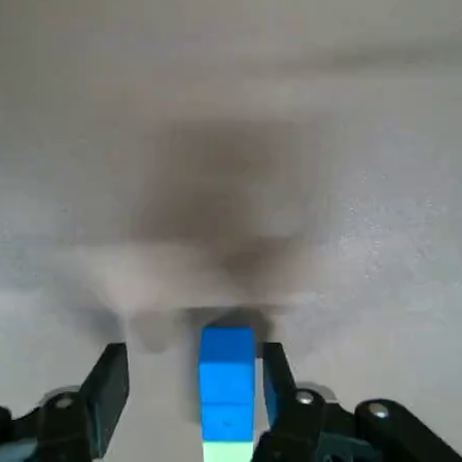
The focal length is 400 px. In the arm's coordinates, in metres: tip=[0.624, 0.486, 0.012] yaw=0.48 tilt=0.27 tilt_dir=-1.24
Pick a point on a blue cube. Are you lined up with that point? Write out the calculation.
Blue cube: pixel (227, 363)
Spot straight below the gripper: (197, 356)
Error right in the image ≈ 0.012 m
Error up in the image ≈ 0.015 m
Image right, in the arm's axes = (cos(yaw), sin(yaw)) = (cos(0.48), sin(0.48)) = (0.887, 0.462)
Image up, in the arm's axes = (-sin(yaw), cos(yaw)) = (-0.462, 0.887)
Move = error right × image right + error up × image up = 0.012 × (0.887, 0.462) + 0.015 × (-0.462, 0.887) = (0.004, 0.019) m
Target = tip + move = (0.624, 0.486) + (0.004, 0.019) = (0.628, 0.505) m
Length of the move = √(0.004² + 0.019²) = 0.019 m
Lined up (within 0.02 m)? 0.019 < 0.02, so yes
